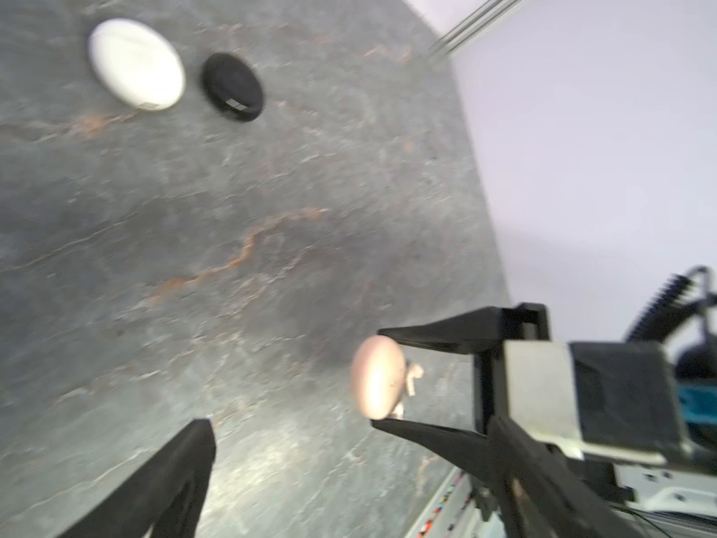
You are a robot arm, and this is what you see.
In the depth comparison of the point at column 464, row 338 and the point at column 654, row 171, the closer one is the point at column 464, row 338.
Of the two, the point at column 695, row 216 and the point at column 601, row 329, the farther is the point at column 601, row 329.
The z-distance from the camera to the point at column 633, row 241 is 59.3cm.
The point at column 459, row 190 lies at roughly 57.6cm from the camera.
